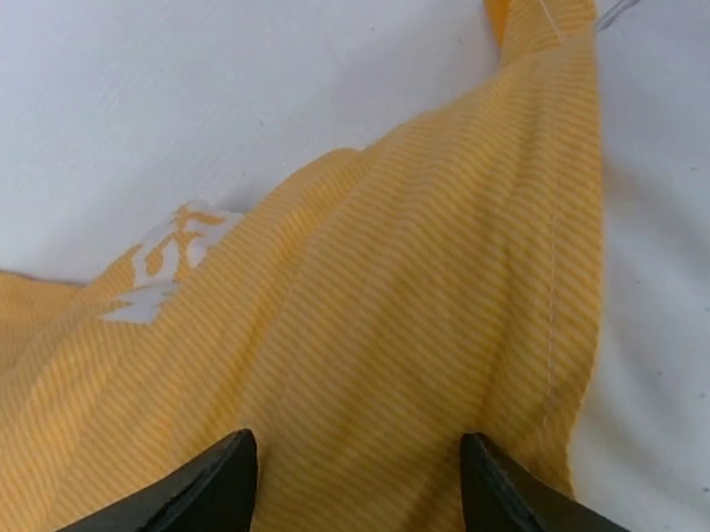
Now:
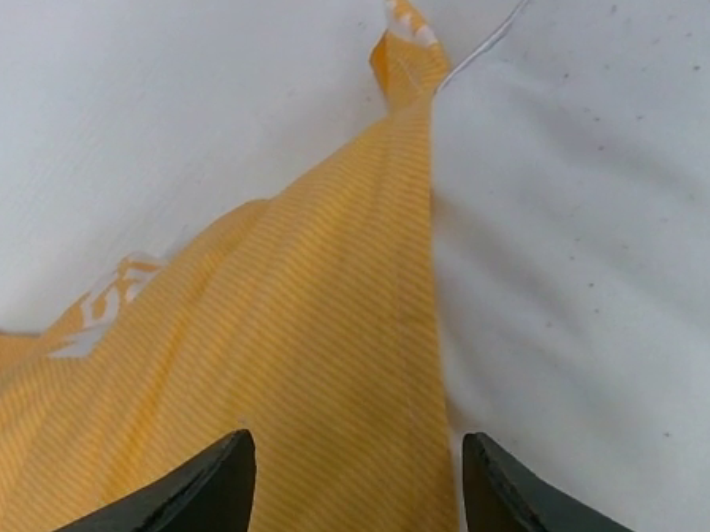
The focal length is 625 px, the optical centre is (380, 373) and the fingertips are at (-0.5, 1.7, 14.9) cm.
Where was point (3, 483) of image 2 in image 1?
[51, 468]
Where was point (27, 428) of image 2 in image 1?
[79, 404]
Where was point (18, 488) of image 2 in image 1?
[69, 476]
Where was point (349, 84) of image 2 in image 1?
[441, 22]
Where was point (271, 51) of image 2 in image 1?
out of view
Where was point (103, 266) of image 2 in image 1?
[154, 214]
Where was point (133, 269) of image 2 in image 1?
[194, 221]
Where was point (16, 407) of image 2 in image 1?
[66, 377]
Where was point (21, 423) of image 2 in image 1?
[72, 397]
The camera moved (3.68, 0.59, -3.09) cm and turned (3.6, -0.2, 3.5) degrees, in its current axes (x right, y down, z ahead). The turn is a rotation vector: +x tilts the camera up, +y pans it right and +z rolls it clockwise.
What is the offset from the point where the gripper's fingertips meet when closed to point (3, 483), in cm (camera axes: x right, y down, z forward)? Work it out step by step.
Match in image 1: (51, 468)
Lens distortion: small
Without the rotation = (51, 468) rotated by (-3.6, 0.2, -3.5) degrees = (57, 529)
Disparity in x = 57 − 3 = 54 px
Pixels from centre = 57 − 380 = -323 px
Depth = (focal length × move right − pixels from centre × move ahead) / disparity = (625 × 3.68 − (-323) × (-3.09)) / 54 = (2300 − 998.07) / 54 = 1301.93 / 54 = 24.1 cm
Right of the camera ≈ -14.7 cm
Down from the camera ≈ 4.3 cm
Offset = (right, down, depth) − fingertips = (-14.7, 4.3, 24.1) − (-0.5, 1.7, 14.9) = (-14.2, 2.6, 9.2) cm
Would closing now pinch that exact spot? no
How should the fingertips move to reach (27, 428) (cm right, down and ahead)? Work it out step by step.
Match in image 1: (79, 404)
Lens distortion: small
Without the rotation = (79, 404) rotated by (-3.6, 0.2, -3.5) degrees = (84, 462)
Disparity in x = 84 − 27 = 57 px
Pixels from centre = 84 − 380 = -296 px
Depth = (focal length × move right − pixels from centre × move ahead) / disparity = (625 × 3.68 − (-296) × (-3.09)) / 57 = (2300 − 914.64) / 57 = 1385.36 / 57 = 24.3 cm
Right of the camera ≈ -13.9 cm
Down from the camera ≈ 2.2 cm
Offset = (right, down, depth) − fingertips = (-13.9, 2.2, 24.3) − (-0.5, 1.7, 14.9) = (-13.4, 0.5, 9.4) cm
Would closing now pinch that exact spot? no
